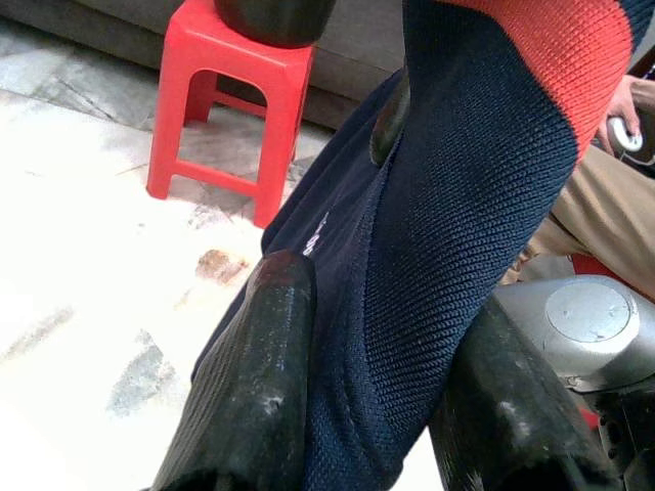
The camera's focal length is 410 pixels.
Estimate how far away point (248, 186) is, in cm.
101.2
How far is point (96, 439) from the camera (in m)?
0.697
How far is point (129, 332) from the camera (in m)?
0.813
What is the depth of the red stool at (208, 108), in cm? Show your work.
Actual size: about 28.7 cm
Endpoints: (158, 98), (298, 126)
Size in the image = sqrt((298 - 158)^2 + (126 - 98)^2) = 143 px
Depth = focal length * actual size / size in the image = 410 * 28.7 / 143 = 82.3 cm
